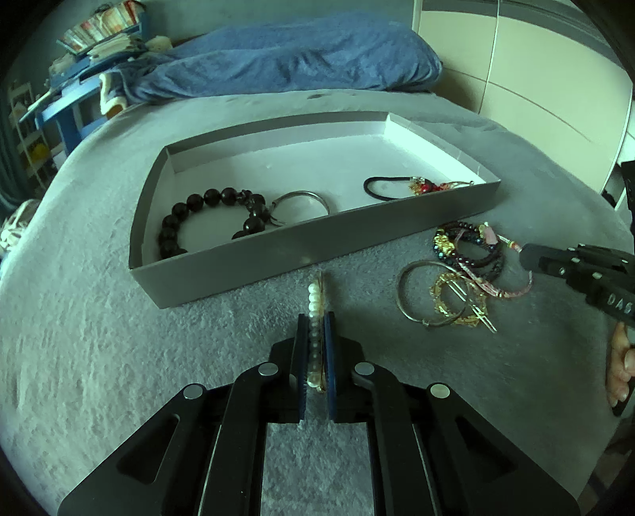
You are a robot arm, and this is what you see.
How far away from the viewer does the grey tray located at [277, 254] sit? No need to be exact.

12 cm or so.

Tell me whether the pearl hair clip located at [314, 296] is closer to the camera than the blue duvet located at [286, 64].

yes

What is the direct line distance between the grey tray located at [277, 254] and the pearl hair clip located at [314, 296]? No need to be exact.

I'd say 3 cm.

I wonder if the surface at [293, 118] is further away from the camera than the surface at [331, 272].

yes

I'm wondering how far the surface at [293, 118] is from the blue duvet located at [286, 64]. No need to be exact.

Around 70 cm, point to point.

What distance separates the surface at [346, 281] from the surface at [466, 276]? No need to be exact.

approx 8 cm

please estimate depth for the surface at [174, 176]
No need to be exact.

About 22 cm.

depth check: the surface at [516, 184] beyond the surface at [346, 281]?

yes

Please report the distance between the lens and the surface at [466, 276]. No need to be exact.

Depth: 14 cm.

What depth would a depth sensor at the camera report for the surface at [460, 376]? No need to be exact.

The surface at [460, 376] sits about 10 cm away.

